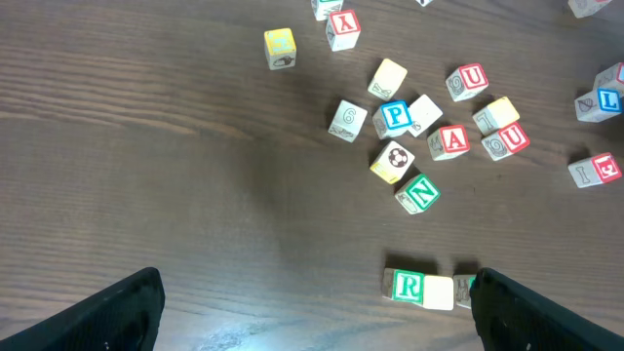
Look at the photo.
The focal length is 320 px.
**Question:** Still short of the red-lettered cube @ column 449, row 144 after the jaws advance 10cm straight ahead?
**Answer:** Yep.

**Question:** If the end effector should aim straight at the pale yellow-faced cube @ column 280, row 48, what in-plane move is needed? [centimeters]
**Answer:** left by 3.6, up by 4.6

**Question:** Report the depth value at the pale yellow-faced cube @ column 280, row 48. [centimeters]
**Answer:** 34.0

**Question:** How far away is the green-lettered stray cube @ column 416, row 195 from the hand's fingertips? [centimeters]
**Answer:** 25.0

**Question:** How far laterally do the gripper fingers have to travel to be aligned with the red-lettered cube @ column 449, row 144? [centimeters]
**Answer:** right by 14.5

